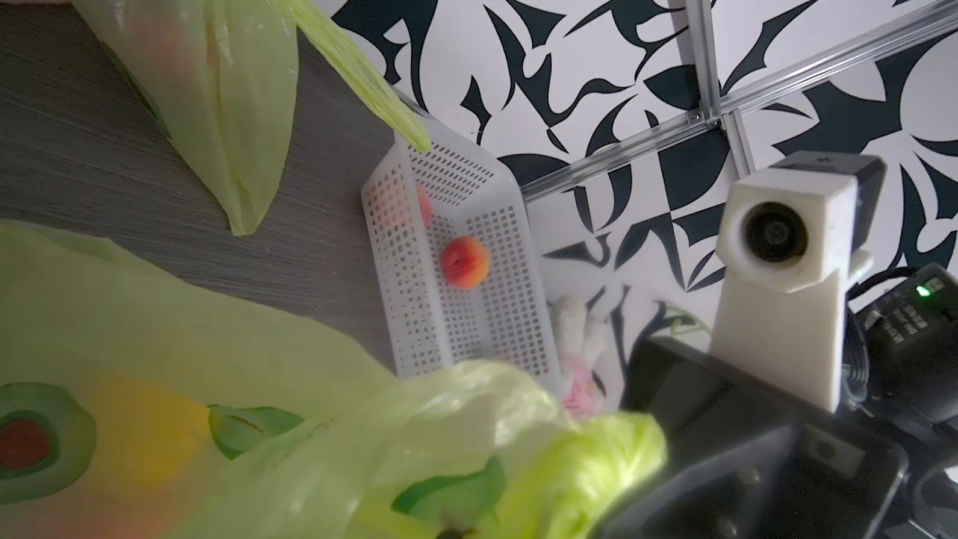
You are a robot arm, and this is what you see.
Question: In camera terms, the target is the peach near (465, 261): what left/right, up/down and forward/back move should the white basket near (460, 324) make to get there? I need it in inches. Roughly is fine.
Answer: 0 to the right / 3 up / 1 back

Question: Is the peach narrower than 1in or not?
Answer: No

